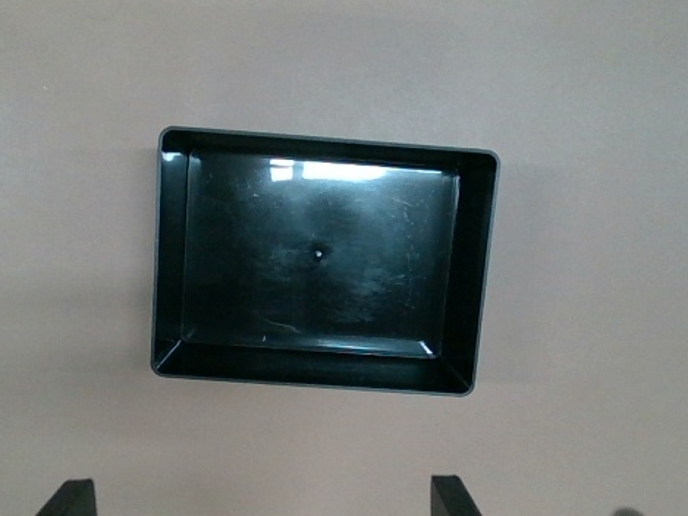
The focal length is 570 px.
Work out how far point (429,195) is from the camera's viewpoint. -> 645 millimetres.
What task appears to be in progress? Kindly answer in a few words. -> Unclear; possibly approaching a container
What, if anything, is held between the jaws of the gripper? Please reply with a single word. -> Nothing
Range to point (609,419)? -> 688 millimetres.
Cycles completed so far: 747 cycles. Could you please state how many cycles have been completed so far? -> A total of 747 cycles have been completed so far.
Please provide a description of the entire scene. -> A black, rectangular, open container with rounded corners rests on a plain, light-coloured surface. Its glossy interior reflects bright light near the upper edge and shows some scuffs. Two dark gripper tips are visible along the bottom edge of the photo.
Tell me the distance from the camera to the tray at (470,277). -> 613 millimetres.
